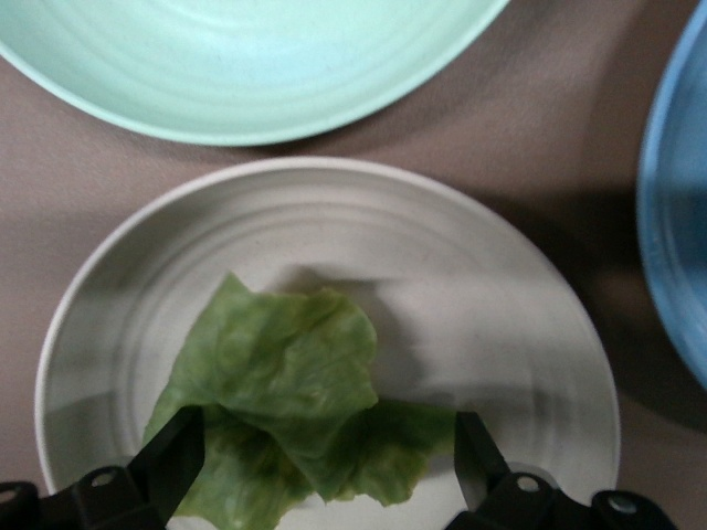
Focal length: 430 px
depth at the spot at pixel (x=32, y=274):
164 millimetres
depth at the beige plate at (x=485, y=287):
141 millimetres
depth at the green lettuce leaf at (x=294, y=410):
131 millimetres
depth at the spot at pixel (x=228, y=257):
150 millimetres
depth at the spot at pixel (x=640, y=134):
139 millimetres
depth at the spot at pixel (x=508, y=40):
135 millimetres
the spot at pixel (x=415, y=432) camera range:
151 millimetres
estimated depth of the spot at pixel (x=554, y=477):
150 millimetres
